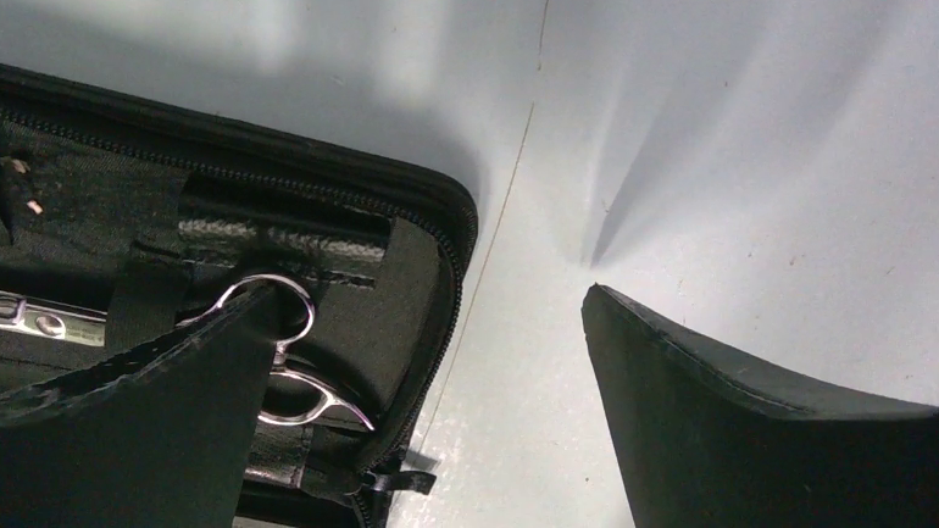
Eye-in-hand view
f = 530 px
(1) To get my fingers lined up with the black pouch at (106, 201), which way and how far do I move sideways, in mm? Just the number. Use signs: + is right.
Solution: -86
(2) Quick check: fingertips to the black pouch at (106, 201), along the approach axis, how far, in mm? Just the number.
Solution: 13
